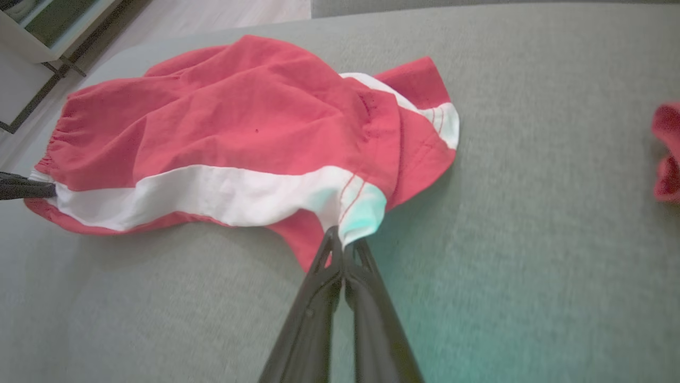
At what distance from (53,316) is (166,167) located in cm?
18.2

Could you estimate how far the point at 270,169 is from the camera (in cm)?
15.3

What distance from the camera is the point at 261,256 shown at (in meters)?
0.164

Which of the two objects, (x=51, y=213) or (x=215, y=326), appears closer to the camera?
(x=215, y=326)

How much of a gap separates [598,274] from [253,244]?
0.181m

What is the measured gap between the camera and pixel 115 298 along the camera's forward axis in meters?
0.192

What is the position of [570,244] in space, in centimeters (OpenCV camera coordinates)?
(10.9, 1.5, 12.1)

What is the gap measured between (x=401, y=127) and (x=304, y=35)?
0.194 m

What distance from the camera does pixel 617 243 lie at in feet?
0.378

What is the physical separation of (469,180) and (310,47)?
0.673 ft

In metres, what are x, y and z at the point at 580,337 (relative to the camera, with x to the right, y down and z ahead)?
(0.102, 0.053, 0.106)

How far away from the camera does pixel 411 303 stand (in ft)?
0.425

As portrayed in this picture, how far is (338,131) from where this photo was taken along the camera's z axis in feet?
0.458

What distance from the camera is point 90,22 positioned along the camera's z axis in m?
1.470

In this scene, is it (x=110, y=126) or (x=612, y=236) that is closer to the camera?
(x=612, y=236)

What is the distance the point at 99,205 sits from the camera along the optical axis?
0.620 ft

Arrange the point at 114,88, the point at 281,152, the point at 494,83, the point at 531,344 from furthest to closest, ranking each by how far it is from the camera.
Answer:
the point at 114,88
the point at 494,83
the point at 281,152
the point at 531,344
